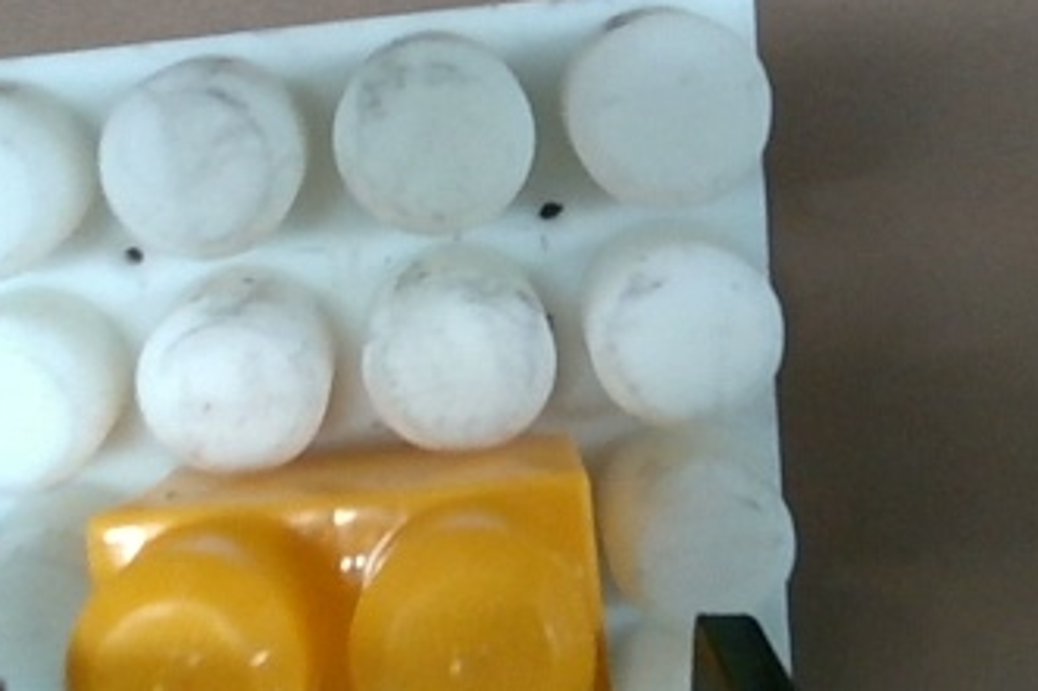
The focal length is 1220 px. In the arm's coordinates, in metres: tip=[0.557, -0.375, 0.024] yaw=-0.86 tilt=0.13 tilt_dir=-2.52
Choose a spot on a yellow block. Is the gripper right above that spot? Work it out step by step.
Yellow block: pixel (339, 601)
Spot straight below the gripper: (340, 637)
Error right in the picture ≈ 0.001 m
Error up in the picture ≈ 0.010 m
Picture right, in the arm's axes = (cos(yaw), sin(yaw)) = (cos(-0.86), sin(-0.86)) = (0.652, -0.758)
Picture up, in the arm's axes = (-sin(yaw), cos(yaw)) = (0.758, 0.652)
Move = error right × picture right + error up × picture up = 0.001 × (0.652, -0.758) + 0.010 × (0.758, 0.652) = (0.008, 0.006) m
Goal = tip + move = (0.557, -0.375) + (0.008, 0.006) = (0.565, -0.369) m
Length of the move = √(0.008² + 0.006²) = 0.010 m
Lined up (within 0.02 m)? 0.010 < 0.02, so yes
